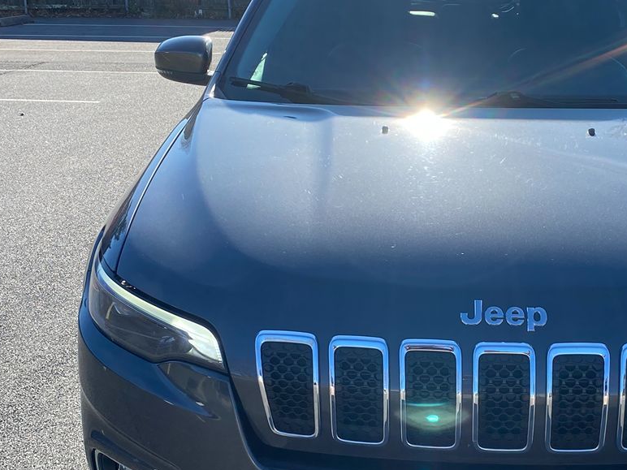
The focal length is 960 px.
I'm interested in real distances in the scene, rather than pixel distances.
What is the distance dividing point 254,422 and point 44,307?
294 centimetres

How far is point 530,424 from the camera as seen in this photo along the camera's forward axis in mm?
1862

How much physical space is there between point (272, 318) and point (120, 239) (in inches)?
22.4

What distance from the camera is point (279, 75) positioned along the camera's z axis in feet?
10.9

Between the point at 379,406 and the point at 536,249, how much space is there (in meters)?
0.50

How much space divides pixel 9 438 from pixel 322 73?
5.45ft

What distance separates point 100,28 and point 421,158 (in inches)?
801

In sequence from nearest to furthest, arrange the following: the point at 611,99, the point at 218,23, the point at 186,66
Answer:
the point at 611,99 → the point at 186,66 → the point at 218,23

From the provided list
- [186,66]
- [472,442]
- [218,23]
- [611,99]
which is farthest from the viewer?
[218,23]

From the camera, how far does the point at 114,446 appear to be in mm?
2153

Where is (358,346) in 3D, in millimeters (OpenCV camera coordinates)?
(90, 220, 1910)

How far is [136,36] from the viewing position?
20.1m

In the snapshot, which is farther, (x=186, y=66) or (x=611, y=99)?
(x=186, y=66)

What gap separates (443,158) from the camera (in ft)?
8.38

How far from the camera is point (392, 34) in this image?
3399 millimetres

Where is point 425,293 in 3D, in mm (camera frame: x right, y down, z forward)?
(231, 120, 1963)

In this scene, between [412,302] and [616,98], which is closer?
[412,302]

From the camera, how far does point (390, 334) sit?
6.26 feet

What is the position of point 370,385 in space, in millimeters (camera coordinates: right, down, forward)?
(115, 299, 1915)

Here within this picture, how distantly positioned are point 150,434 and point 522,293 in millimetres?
834

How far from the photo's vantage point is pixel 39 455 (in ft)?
11.1

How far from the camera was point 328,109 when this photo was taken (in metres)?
3.03

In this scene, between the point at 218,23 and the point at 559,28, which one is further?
the point at 218,23
